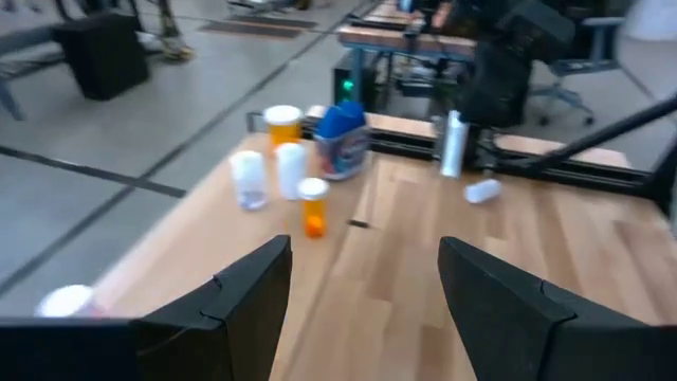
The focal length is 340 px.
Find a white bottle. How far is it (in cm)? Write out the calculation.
Location: (290, 152)
Endpoints: (291, 143), (291, 199)
Size in the image = 199 − 143 = 56 px
True size ≈ 6.6 cm
Distance = focal length × true size / size in the image = 340 × 6.6 / 56 = 40.1 cm
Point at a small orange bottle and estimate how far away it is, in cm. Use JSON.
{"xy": [313, 186], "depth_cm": 33.2}
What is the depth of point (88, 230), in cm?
176.0
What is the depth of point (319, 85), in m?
3.336
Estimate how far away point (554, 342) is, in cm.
6.0
